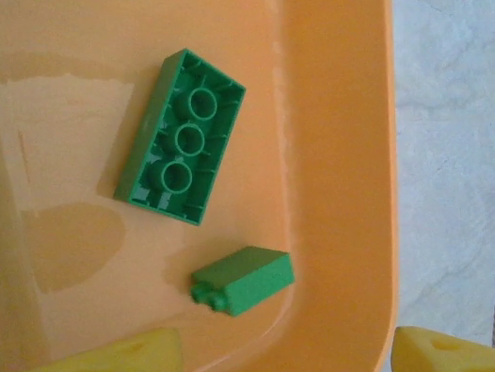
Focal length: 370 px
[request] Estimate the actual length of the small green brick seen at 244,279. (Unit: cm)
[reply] My estimate is 4.8 cm.
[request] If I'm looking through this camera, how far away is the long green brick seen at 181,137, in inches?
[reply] That's 6.0 in.
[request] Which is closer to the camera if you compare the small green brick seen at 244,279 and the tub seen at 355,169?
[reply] I'd say the small green brick.
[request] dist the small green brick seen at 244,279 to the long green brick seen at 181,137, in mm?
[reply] Around 66 mm, point to point.
